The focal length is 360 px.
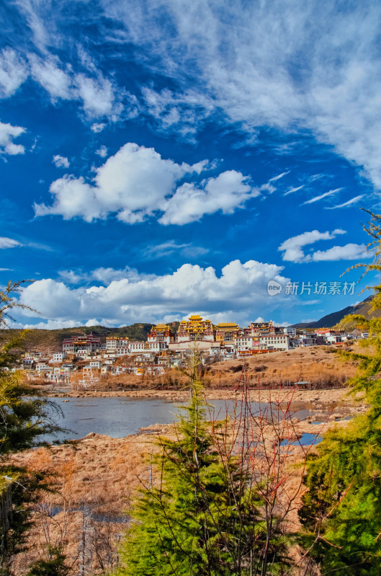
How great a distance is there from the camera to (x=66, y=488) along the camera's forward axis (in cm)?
1680

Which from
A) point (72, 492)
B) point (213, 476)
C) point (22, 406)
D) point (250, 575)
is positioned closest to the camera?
point (250, 575)

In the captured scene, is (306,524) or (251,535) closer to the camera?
(251,535)

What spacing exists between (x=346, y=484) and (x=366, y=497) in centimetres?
36

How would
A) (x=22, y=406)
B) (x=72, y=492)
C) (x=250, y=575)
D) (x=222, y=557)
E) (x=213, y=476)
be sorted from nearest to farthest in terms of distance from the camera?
1. (x=250, y=575)
2. (x=222, y=557)
3. (x=213, y=476)
4. (x=22, y=406)
5. (x=72, y=492)

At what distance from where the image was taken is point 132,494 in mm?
15494

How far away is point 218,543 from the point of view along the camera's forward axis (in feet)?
17.1

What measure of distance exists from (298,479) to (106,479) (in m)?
9.33

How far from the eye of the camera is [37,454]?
23626mm

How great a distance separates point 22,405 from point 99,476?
511 inches

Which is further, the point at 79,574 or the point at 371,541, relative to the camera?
the point at 79,574

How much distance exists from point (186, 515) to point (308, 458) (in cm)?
382

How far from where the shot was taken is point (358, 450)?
21.7 ft

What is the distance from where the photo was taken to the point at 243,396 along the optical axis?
3.02m

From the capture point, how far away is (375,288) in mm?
7824

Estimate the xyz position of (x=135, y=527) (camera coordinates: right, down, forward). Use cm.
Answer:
(-89, 388, 584)

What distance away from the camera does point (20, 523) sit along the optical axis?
23.6 feet

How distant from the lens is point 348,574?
5.76 m

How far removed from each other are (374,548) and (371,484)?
3.10 ft

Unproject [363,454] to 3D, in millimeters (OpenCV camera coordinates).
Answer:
(3080, 2974, 6427)

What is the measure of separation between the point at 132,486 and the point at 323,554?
10.8m

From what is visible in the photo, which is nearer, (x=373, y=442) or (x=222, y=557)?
(x=222, y=557)

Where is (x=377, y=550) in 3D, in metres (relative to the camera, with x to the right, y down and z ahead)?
(2.92, 4.11, 5.64)
